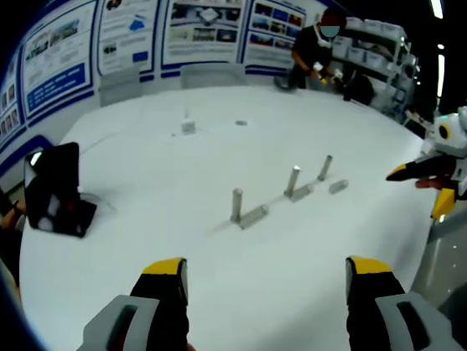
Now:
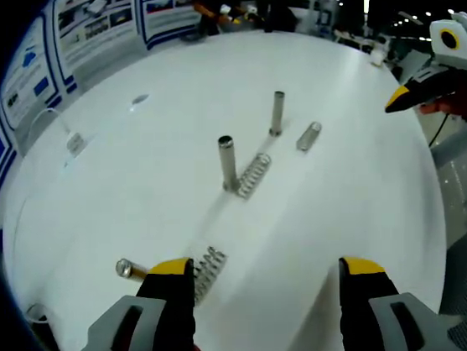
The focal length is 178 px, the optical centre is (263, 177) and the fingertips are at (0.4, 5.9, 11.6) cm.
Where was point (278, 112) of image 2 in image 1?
[325, 168]
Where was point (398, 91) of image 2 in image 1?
[399, 167]
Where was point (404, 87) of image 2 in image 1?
[404, 165]
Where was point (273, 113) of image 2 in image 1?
[322, 168]
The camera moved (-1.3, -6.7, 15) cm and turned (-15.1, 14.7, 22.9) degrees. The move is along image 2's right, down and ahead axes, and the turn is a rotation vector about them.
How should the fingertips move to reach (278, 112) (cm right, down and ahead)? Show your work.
Match in image 1: (325, 168)
Lens distortion: too large to triangulate
Estimated depth: about 19.4 cm
Right of the camera: about 1.7 cm
Down from the camera: about -7.4 cm
Offset = (right, down, depth) - fingertips = (1.7, -7.4, 19.4) - (0.4, 5.9, 11.6) = (1.3, -13.3, 7.8) cm
Would the fingertips close on that exact spot? no
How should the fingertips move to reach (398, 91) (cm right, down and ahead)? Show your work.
Match in image 1: (399, 167)
Lens distortion: large, but it has little effect on this depth
Corrected for the turn = (399, 167) rotated by (15.1, -14.7, -22.9) degrees = (324, 82)
Shift in x = 324 - 398 = -74 px
Pixels from centre = 324 - 263 = 61 px
Depth = (focal length * move right - pixels from centre * move ahead) / shift = (178 * (-1.3) - 61 * 15) / (-74) = (-231.4 - 915) / (-74) = -1146.4 / (-74) = 15.5 cm
Right of the camera: about 16.9 cm
Down from the camera: about -10.7 cm
Offset = (right, down, depth) - fingertips = (16.9, -10.7, 15.5) - (0.4, 5.9, 11.6) = (16.5, -16.6, 3.9) cm
Would the fingertips close on that exact spot? no
